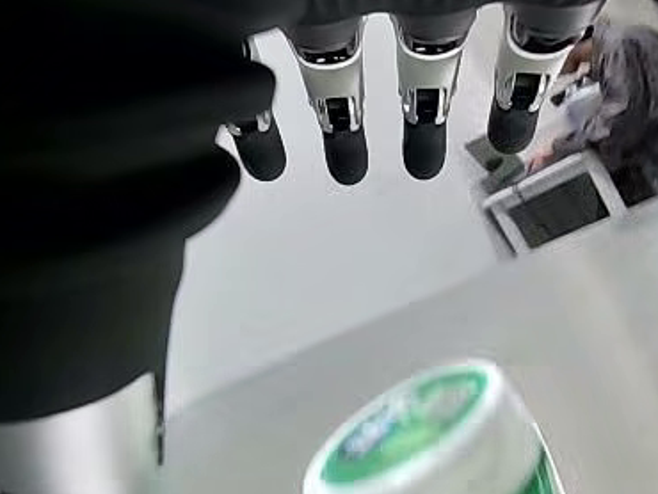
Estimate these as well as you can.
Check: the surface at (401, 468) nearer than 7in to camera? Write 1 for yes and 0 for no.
1
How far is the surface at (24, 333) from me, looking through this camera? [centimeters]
It's about 5.5cm away.
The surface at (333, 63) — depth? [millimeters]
Depth: 136mm.
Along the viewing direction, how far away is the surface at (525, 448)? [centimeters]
Depth: 12.5cm.
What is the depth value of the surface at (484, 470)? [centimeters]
Its depth is about 12.0cm.
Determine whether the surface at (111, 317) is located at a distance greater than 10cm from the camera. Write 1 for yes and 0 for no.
0
